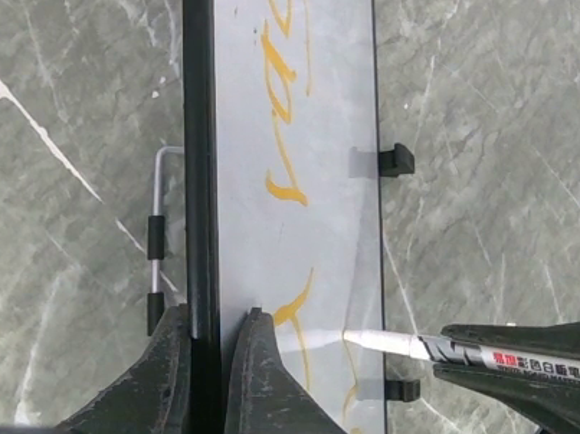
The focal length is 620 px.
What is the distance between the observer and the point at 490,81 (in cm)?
48.6

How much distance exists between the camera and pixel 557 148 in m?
0.51

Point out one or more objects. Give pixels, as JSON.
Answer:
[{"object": "board", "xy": [297, 75]}]

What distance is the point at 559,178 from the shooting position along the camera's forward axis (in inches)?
19.74

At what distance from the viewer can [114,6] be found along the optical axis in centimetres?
38.0

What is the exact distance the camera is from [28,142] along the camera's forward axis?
1.153ft

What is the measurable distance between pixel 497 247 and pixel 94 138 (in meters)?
0.30

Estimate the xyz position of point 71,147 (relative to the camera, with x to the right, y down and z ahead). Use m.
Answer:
(-0.129, -0.041, 0.360)

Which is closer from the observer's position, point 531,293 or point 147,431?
point 147,431

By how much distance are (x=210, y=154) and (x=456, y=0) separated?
1.351 ft

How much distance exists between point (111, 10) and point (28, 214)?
13.5cm

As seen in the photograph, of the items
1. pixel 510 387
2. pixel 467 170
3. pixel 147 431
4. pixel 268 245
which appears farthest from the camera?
pixel 467 170

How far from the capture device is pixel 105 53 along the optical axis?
37.5 centimetres

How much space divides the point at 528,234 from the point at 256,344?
415mm

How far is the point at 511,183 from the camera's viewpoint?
48.3 centimetres

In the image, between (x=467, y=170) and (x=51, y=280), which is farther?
(x=467, y=170)

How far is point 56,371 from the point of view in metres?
0.34

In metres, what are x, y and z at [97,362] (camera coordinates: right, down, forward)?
(-0.113, 0.085, 0.352)
